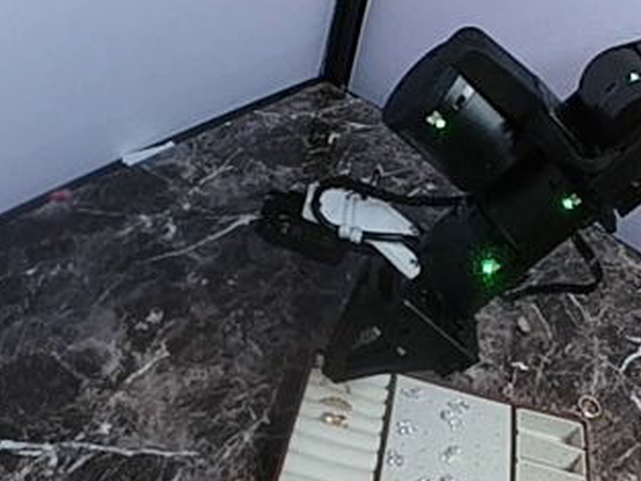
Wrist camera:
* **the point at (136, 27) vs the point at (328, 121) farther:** the point at (328, 121)
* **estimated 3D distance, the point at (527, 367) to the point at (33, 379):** 0.381 metres
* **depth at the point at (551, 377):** 0.547 metres
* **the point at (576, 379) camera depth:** 0.551 metres
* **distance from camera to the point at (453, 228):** 0.397 metres
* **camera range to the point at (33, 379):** 0.445 metres
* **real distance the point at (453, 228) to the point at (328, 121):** 0.440 metres
